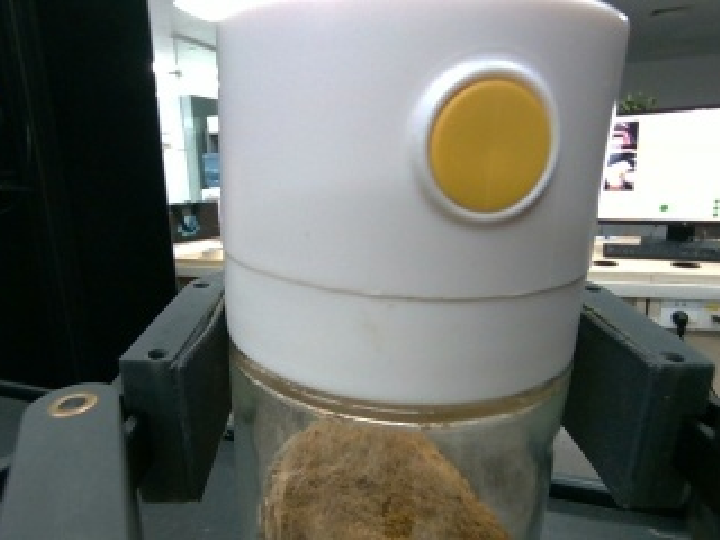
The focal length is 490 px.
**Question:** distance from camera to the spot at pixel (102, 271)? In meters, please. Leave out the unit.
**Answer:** 1.246

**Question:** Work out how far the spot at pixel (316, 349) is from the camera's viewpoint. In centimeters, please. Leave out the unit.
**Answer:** 6.2

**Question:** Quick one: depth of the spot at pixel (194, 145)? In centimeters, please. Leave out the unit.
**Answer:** 492.0

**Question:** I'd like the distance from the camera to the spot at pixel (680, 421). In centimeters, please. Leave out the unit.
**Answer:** 7.3

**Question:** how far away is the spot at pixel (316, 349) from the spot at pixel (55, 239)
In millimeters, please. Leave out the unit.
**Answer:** 1303

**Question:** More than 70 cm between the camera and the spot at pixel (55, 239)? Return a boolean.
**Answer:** true

